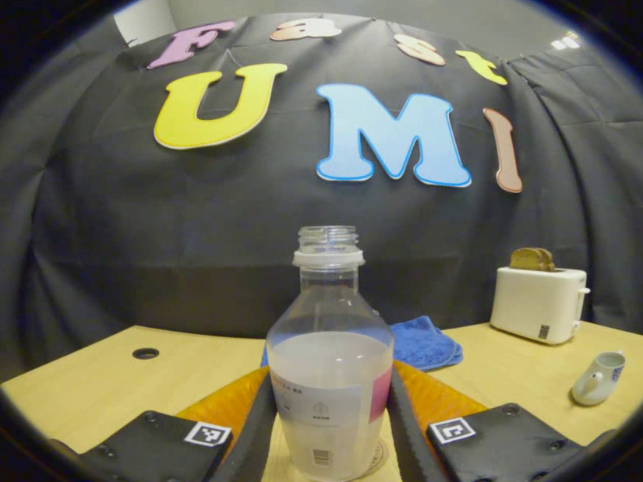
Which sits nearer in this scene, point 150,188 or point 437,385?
point 437,385

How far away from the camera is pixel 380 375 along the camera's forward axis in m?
0.094

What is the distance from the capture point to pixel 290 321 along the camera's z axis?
0.352 ft

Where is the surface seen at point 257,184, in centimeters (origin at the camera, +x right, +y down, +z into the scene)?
(-13.4, -13.4, 49.8)

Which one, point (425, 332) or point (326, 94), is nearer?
point (425, 332)

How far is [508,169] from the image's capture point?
0.558 meters

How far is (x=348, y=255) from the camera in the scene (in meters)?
0.110

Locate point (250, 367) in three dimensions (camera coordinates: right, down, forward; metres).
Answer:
(-0.120, 0.239, 0.355)

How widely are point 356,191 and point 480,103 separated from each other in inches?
23.70

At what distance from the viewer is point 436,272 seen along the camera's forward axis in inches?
20.59

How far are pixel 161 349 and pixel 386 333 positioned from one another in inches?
19.05

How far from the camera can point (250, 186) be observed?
19.54 inches

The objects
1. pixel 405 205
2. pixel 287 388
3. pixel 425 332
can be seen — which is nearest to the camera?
pixel 287 388

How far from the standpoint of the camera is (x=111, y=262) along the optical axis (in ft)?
1.495

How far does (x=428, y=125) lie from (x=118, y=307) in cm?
96.2

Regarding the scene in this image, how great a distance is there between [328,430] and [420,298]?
1.604 feet

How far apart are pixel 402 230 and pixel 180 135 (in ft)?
1.928

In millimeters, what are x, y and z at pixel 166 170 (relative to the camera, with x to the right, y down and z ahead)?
(-361, -191, 480)

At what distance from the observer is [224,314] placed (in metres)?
0.482

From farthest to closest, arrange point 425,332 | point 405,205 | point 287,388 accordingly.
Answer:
point 405,205
point 425,332
point 287,388

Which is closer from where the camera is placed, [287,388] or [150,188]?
[287,388]

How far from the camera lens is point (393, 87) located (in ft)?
1.801

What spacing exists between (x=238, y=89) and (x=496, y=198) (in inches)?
30.06
